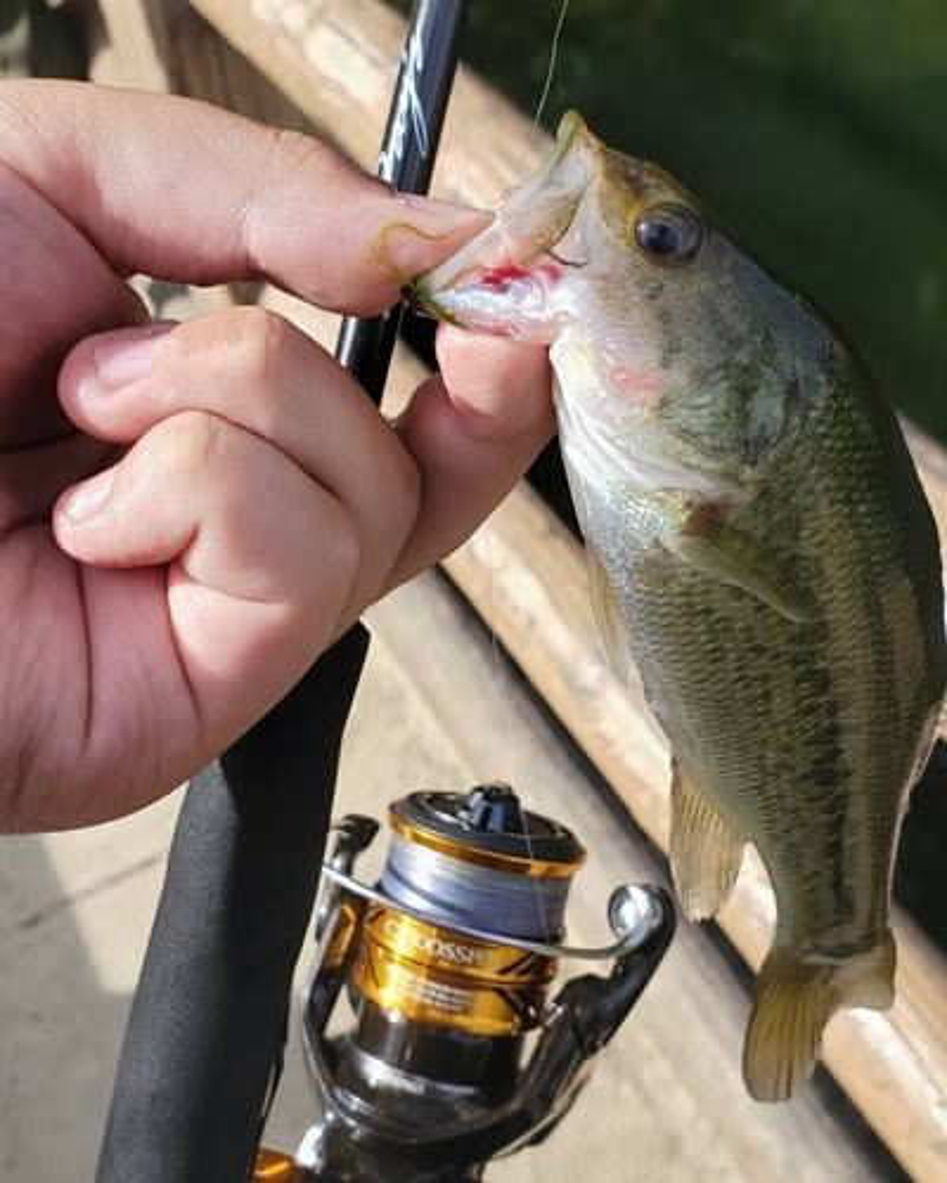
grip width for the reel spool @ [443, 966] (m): 0.04
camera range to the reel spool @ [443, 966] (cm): 37
